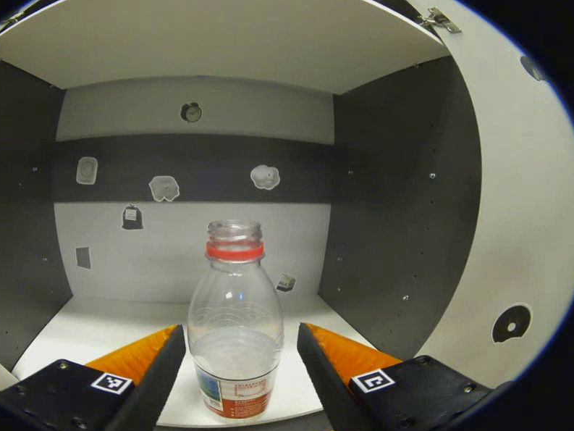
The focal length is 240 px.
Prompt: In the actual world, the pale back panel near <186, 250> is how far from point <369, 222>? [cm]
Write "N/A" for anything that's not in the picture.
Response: 28.8 centimetres.

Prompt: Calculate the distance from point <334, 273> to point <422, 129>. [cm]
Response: 30.6 centimetres.

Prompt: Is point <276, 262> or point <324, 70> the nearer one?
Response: Point <324, 70>.

